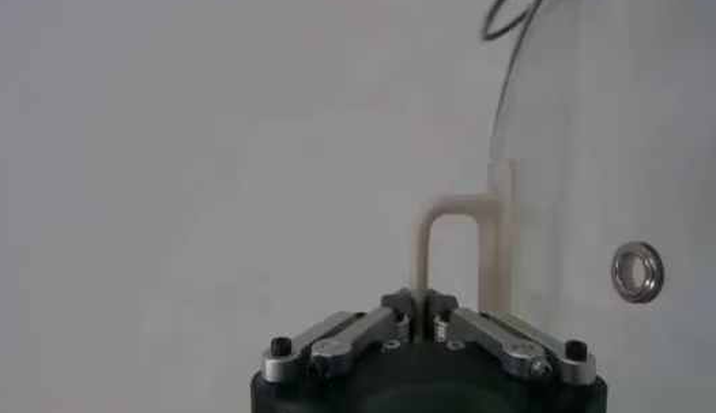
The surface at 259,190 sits 20.5 inches from the camera.
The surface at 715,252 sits 10.6 inches from the camera.
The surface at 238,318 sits 21.1 inches from the camera.
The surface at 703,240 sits 11.1 inches from the camera.
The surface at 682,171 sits 11.9 inches from the camera.
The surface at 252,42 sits 20.2 inches from the camera.
